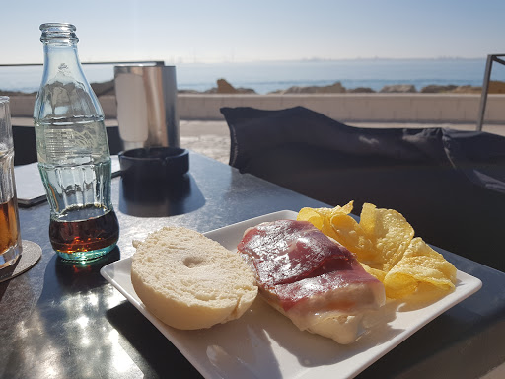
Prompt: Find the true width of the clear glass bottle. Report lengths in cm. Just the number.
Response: 5.6

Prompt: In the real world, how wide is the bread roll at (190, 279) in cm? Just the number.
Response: 8.2

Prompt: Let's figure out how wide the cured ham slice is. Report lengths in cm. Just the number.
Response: 5.8

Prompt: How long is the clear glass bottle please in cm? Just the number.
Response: 19.2

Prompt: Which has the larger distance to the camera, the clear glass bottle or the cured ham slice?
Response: clear glass bottle

